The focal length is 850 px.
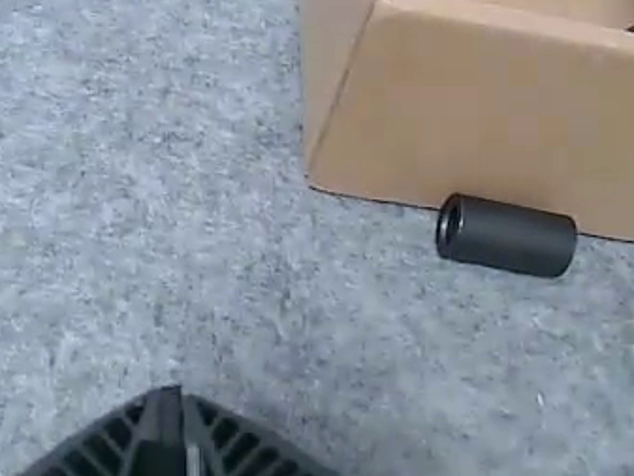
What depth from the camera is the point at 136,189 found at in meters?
0.231

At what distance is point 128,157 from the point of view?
9.34 inches

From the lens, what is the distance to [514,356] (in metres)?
0.231

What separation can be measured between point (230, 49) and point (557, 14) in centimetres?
13.2

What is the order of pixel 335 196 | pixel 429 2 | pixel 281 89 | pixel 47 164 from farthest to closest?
1. pixel 281 89
2. pixel 335 196
3. pixel 47 164
4. pixel 429 2

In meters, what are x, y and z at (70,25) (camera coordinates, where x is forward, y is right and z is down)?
(0.263, -0.077, -0.067)

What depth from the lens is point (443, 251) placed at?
243 millimetres

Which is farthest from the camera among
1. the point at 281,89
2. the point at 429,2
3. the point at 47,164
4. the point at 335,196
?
the point at 281,89

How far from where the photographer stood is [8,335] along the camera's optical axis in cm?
19.3

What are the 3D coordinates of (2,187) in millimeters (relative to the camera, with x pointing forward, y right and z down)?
(219, -83, -14)

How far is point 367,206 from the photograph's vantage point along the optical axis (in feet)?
0.822

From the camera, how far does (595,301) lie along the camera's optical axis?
0.251m

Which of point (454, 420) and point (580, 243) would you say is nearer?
point (454, 420)

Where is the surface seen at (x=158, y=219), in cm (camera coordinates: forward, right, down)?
(22.7, -4.3, -0.5)

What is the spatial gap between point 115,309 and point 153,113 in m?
0.070

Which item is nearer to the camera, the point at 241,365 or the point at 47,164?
the point at 241,365

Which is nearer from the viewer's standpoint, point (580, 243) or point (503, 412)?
point (503, 412)

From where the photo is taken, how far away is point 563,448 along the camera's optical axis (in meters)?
0.218

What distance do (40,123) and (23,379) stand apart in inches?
3.19

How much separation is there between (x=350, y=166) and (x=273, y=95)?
4.5cm

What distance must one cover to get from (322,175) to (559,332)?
0.078 metres

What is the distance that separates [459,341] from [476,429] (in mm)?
25

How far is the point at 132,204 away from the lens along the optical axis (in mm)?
227
